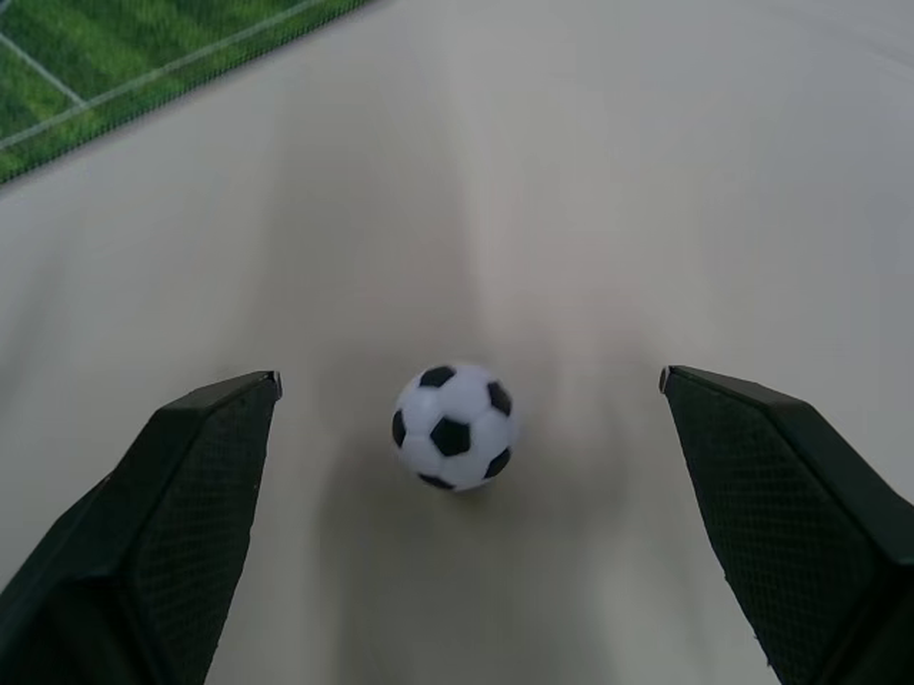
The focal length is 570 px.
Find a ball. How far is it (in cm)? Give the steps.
Pixel: (454, 421)
Opposite edges: (454, 364), (454, 490)
Apparent span = 490 − 364 = 126 px
Real span ≈ 2.2 cm
Depth = focal length × real span / apparent span = 570 × 2.2 / 126 = 10.0 cm
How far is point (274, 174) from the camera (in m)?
0.166
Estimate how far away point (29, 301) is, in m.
0.139
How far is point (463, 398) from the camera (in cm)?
9.7
